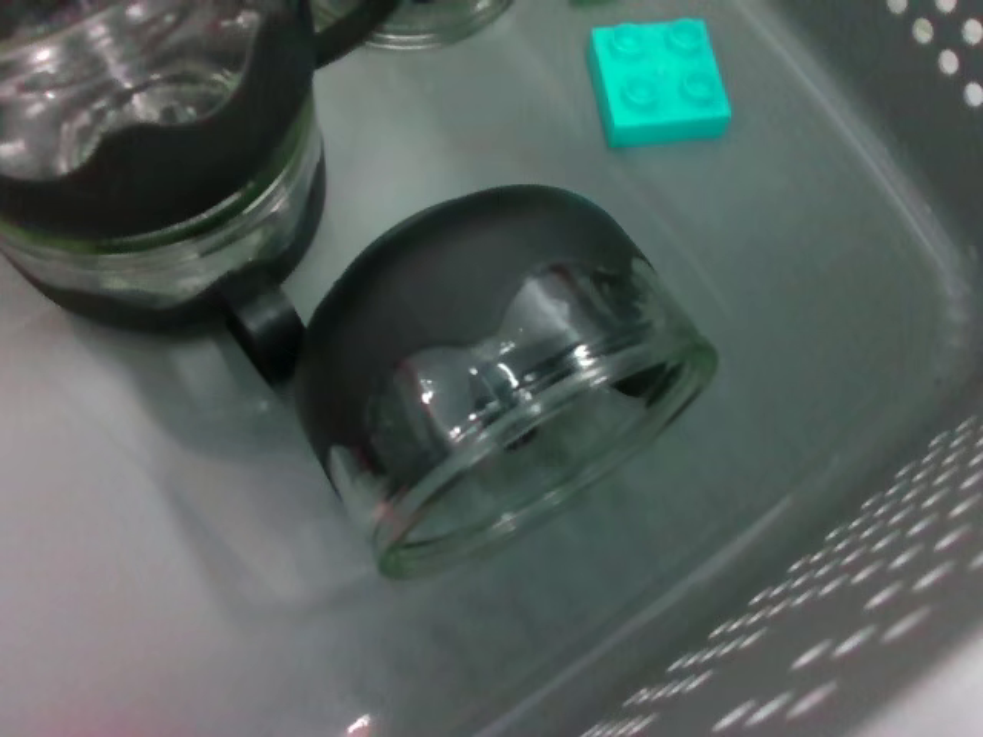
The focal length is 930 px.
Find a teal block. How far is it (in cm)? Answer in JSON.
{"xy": [659, 80], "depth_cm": 24.2}
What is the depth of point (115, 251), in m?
0.17
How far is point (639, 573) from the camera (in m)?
0.21
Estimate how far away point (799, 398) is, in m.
0.22
